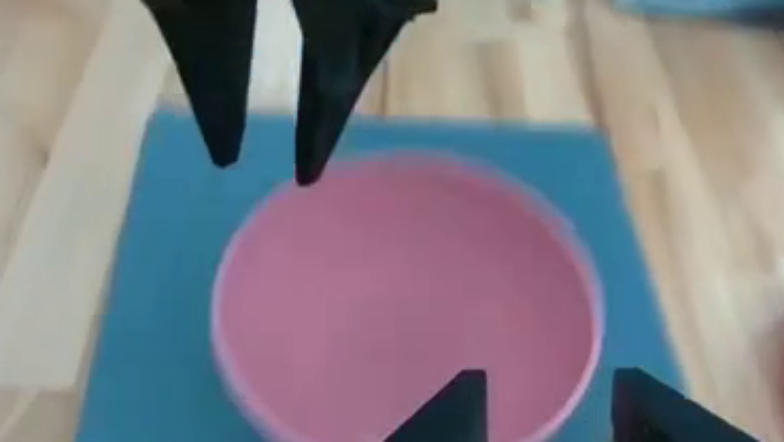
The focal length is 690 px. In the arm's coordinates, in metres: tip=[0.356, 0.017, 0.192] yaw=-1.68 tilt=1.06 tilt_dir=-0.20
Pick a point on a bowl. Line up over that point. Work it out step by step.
Bowl: pixel (406, 315)
Spot straight below the gripper: below the image
Offset right in the image ≈ -0.024 m
Offset up in the image ≈ 0.129 m
Image right, in the arm's axes = (cos(yaw), sin(yaw)) = (cos(-1.68), sin(-1.68)) = (-0.109, -0.994)
Image up, in the arm's axes = (-sin(yaw), cos(yaw)) = (0.994, -0.109)
Move = offset right × image right + offset up × image up = -0.024 × (-0.109, -0.994) + 0.129 × (0.994, -0.109) = (0.131, 0.010) m
Goal = tip + move = (0.356, 0.017) + (0.131, 0.010) = (0.487, 0.027) m
Distance to move = √(0.131² + 0.010²) = 0.131 m
Lined up to begin with (within 0.02 m)? 0.131 ≥ 0.02, so no
